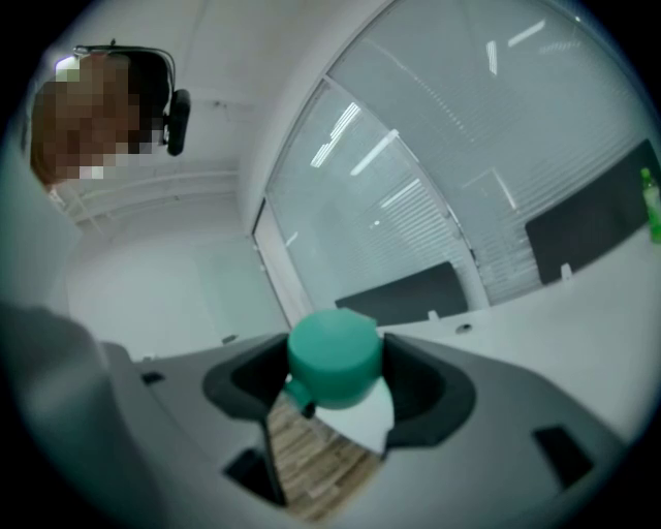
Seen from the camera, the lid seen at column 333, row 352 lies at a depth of 0.07m.
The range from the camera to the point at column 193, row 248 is 1.88m.
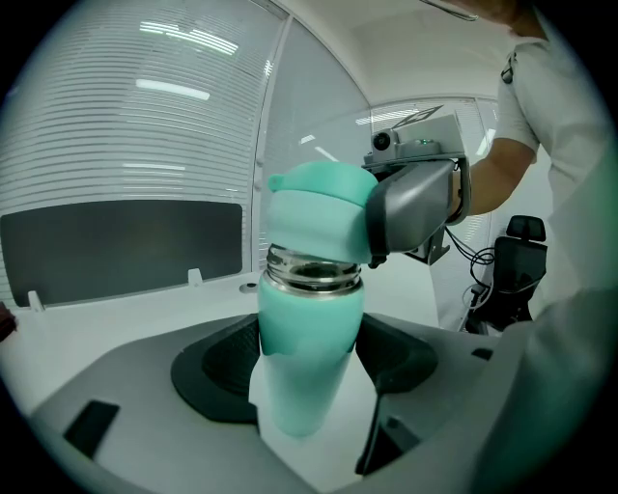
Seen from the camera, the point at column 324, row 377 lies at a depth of 0.07m.
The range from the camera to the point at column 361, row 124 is 1.12m.
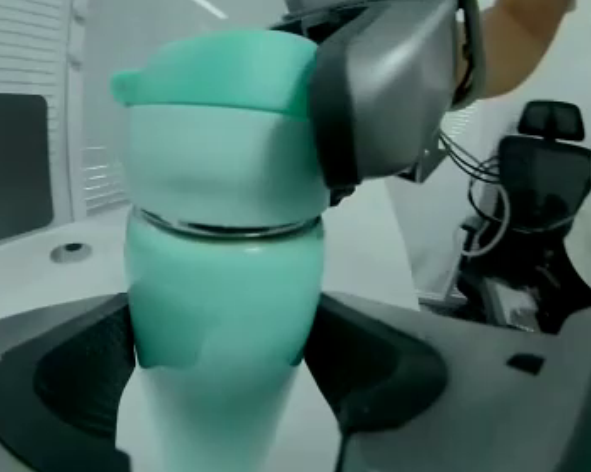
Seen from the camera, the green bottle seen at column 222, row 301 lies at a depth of 0.06m.
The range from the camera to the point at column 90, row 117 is 0.37m.
